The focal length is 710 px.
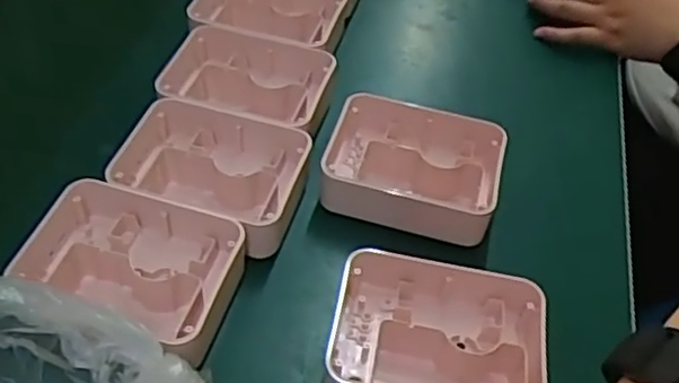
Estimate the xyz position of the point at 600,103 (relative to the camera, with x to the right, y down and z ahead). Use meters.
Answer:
(0.249, -0.084, 0.690)

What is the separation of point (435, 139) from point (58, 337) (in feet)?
1.05

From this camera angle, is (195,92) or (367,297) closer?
(367,297)

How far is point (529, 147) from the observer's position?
0.70 metres

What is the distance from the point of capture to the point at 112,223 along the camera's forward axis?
500 mm

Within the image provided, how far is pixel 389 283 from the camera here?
18.90 inches

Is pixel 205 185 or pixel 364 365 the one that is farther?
pixel 205 185

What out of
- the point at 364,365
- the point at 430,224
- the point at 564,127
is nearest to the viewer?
the point at 364,365

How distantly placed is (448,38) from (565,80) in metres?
0.12

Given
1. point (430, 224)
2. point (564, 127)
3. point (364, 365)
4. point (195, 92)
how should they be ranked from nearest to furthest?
point (364, 365), point (430, 224), point (195, 92), point (564, 127)

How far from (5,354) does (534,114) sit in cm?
50.8

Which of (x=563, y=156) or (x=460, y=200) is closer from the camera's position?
(x=460, y=200)

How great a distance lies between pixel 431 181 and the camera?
540 millimetres

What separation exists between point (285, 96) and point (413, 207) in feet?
0.46

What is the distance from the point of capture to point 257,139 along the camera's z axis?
1.787 feet

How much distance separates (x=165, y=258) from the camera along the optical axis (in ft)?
1.57

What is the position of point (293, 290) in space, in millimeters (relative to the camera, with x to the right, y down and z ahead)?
(-31, 68, 491)

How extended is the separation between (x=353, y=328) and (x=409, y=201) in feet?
0.33

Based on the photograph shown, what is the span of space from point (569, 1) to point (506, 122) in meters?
0.13

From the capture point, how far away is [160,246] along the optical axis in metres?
0.49

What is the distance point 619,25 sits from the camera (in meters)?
0.69

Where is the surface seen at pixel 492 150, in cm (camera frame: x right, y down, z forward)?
(11.8, -3.1, 55.8)

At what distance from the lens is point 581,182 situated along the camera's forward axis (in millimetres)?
694
